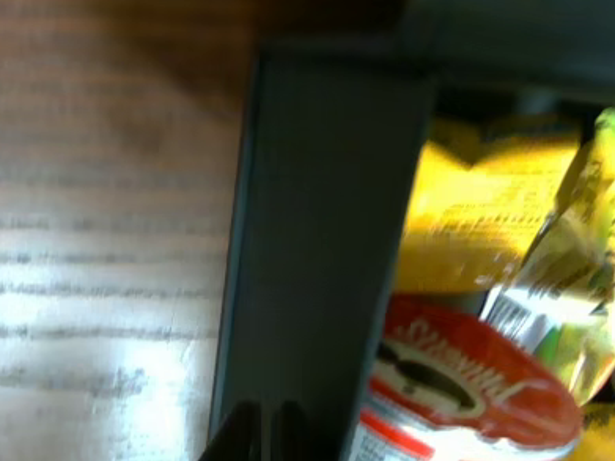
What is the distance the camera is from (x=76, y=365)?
5.95 inches

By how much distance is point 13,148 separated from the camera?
0.410 feet

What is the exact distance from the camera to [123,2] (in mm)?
122

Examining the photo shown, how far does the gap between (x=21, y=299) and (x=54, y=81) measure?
6.2cm

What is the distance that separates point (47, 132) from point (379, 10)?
0.09 m

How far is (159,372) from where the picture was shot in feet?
0.53

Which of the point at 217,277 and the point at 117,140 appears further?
the point at 217,277

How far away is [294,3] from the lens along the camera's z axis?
13.5cm

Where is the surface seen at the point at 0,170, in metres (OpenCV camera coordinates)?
(-0.080, -0.016, 0.126)

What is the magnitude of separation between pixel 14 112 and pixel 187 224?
53 millimetres

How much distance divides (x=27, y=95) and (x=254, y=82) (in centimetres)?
5.8

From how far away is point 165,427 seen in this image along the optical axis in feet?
0.56

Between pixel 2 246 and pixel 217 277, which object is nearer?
pixel 2 246

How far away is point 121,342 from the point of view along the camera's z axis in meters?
0.15

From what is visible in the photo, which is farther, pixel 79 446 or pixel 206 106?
pixel 79 446

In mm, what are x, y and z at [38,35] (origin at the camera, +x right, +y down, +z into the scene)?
(-65, -47, 118)

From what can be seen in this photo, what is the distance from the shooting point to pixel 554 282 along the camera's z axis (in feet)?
0.54

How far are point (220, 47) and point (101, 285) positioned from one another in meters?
0.07

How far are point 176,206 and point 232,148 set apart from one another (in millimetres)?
23

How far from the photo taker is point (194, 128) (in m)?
0.14

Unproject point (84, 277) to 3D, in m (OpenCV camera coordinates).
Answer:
(-0.065, 0.014, 0.142)
